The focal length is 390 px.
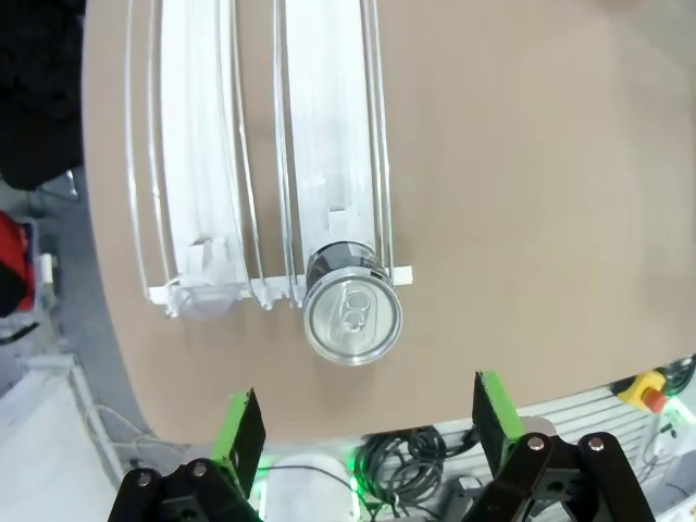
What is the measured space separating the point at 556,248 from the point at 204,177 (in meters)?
0.35

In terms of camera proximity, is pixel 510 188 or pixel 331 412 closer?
pixel 510 188

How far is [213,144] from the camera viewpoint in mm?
311

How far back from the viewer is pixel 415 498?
58.8cm

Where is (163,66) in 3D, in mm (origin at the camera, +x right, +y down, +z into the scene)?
(-172, -192, 286)

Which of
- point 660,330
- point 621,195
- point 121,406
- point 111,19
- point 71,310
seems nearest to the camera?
point 111,19

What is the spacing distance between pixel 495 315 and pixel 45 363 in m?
1.75

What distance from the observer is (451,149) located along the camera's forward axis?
336 millimetres

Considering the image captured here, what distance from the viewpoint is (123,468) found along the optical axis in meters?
1.46

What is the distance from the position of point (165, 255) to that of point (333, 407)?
0.23 m

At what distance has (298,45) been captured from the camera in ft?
0.97

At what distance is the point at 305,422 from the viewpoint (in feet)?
1.31

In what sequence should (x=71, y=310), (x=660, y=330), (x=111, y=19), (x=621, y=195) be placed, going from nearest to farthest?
1. (x=111, y=19)
2. (x=621, y=195)
3. (x=660, y=330)
4. (x=71, y=310)

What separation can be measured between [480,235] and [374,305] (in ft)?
0.63

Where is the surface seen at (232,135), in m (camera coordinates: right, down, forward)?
(-0.106, -0.125, 0.310)

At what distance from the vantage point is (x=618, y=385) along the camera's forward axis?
60.7cm

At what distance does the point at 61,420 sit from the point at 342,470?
132.9 centimetres

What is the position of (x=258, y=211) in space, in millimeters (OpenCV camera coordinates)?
(-85, -61, 333)

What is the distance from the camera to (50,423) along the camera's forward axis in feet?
3.66

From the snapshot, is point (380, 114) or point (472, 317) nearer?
point (380, 114)

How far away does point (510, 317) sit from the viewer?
1.275ft

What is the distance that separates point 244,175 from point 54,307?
4.776 feet

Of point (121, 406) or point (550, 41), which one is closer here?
point (550, 41)
